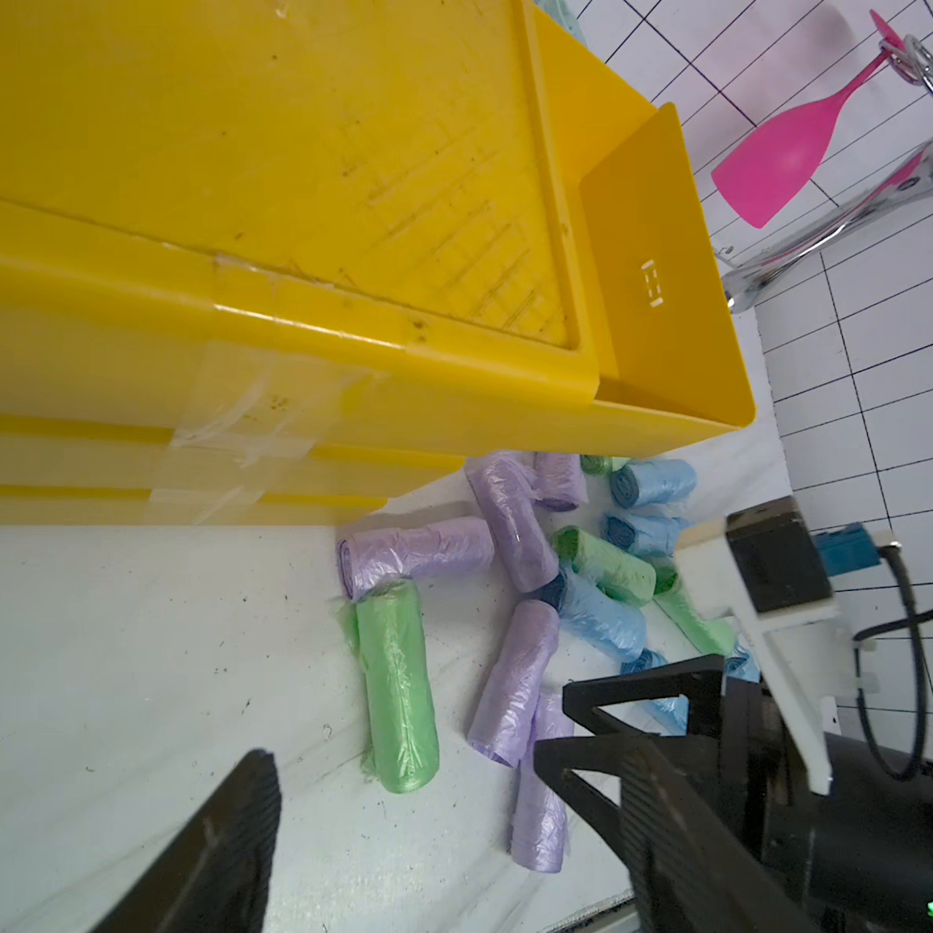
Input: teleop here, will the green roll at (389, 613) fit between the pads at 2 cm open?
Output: No
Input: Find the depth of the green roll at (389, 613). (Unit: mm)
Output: 320 mm
